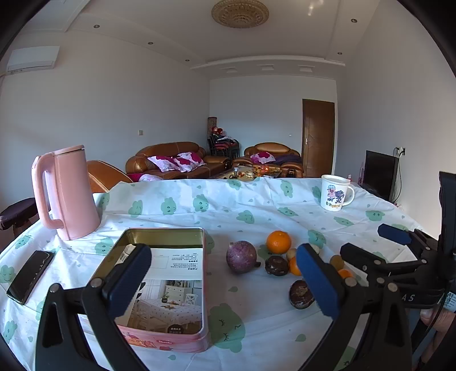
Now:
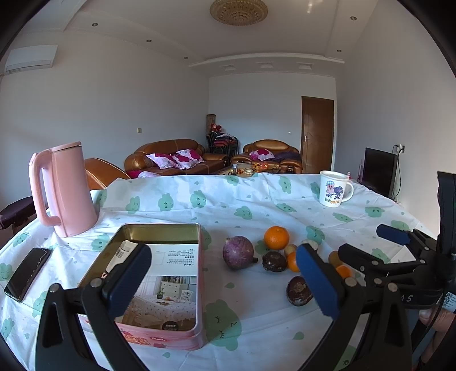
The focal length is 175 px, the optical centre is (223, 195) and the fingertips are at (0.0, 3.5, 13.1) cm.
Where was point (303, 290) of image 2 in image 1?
[305, 293]
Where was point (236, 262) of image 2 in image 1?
[240, 267]
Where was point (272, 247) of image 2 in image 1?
[274, 252]
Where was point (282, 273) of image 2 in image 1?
[285, 277]
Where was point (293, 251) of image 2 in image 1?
[294, 254]
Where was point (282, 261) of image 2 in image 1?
[284, 265]
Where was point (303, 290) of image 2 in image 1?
[305, 294]
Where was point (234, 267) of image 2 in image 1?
[237, 271]
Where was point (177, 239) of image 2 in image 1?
[181, 244]
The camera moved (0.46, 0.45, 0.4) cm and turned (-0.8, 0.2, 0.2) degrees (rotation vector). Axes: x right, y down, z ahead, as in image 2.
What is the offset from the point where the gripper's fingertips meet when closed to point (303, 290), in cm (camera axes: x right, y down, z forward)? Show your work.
Match in image 1: (305, 293)
Lens distortion: too large to triangulate
Depth by eye: about 17.2 cm
Right of the camera: about 9.7 cm
Down from the camera: about 11.4 cm
Offset = (right, down, depth) - fingertips = (9.7, 11.4, 17.2) - (0.0, 3.5, 13.1) = (9.7, 7.9, 4.1) cm
Would the fingertips close on that exact spot? no
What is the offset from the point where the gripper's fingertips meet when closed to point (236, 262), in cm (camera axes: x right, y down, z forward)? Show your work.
Match in image 1: (240, 267)
Lens distortion: small
With the camera's turn undone = (240, 267) rotated by (0.8, -0.2, -0.2) degrees = (240, 264)
Shift in x = 240 - 236 = 4 px, too small to triangulate
Depth by eye: about 23.1 cm
Right of the camera: about 1.9 cm
Down from the camera: about 9.4 cm
Offset = (right, down, depth) - fingertips = (1.9, 9.4, 23.1) - (0.0, 3.5, 13.1) = (1.9, 5.9, 10.0) cm
Would the fingertips close on that exact spot? no
